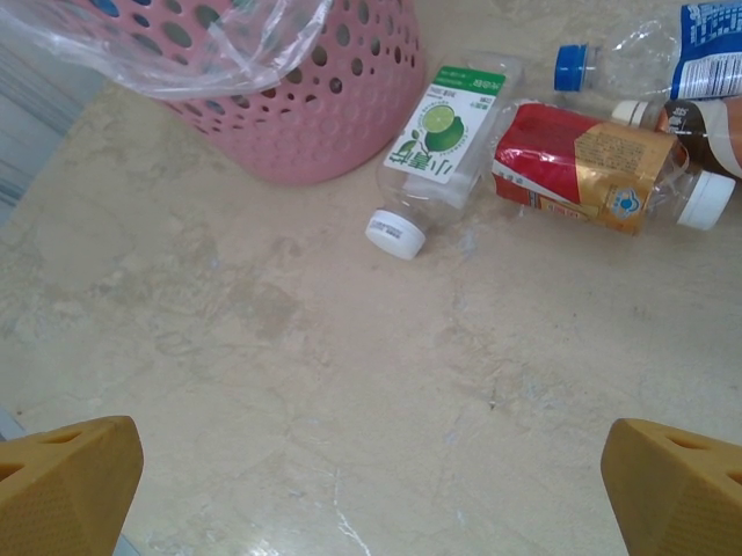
Fill the blank with right or left so the sentence is correct for the camera view: 'The gripper is not to the ___ of the white cap at x=704, y=202.' -> Right.
In the camera image, which way should you not move to go from the white cap at x=704, y=202 toward the lime-labelled bottle at x=441, y=139, right or left? -> Right.
